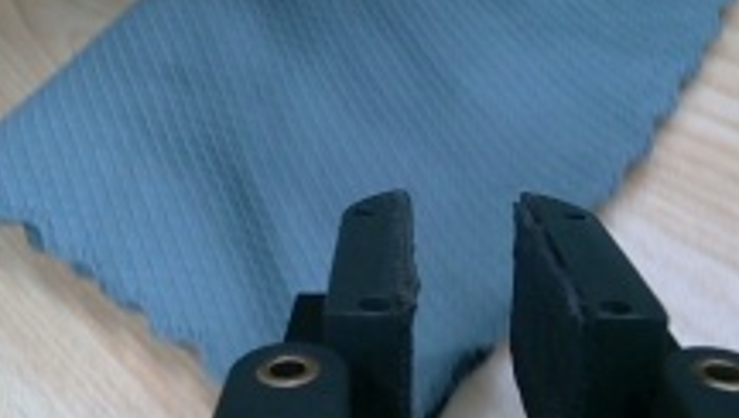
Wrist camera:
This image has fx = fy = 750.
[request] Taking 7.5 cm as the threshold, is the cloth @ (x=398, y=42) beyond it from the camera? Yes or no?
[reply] Yes.
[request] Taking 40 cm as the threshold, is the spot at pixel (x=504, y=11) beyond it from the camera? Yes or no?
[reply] No.
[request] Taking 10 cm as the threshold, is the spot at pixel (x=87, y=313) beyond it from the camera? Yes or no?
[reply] Yes.
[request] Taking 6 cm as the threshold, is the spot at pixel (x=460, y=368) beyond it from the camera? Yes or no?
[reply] Yes.
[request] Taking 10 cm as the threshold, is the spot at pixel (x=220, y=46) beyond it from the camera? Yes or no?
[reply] Yes.
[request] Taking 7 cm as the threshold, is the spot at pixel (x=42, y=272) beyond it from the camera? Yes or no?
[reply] Yes.
